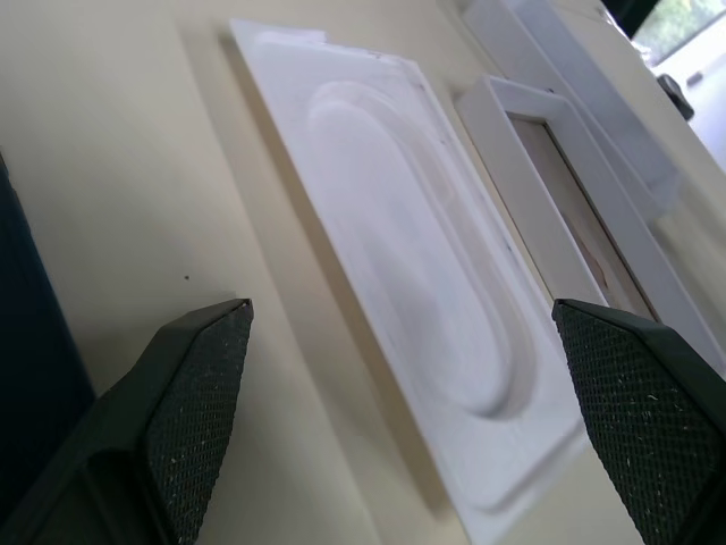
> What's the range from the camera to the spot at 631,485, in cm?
About 7.4cm.
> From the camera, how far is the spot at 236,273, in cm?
About 11.5cm.
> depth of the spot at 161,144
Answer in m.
About 0.119m.
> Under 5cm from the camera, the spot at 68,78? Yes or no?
No.
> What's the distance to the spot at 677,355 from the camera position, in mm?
About 68mm.
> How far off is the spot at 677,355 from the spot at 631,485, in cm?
About 2.4cm.
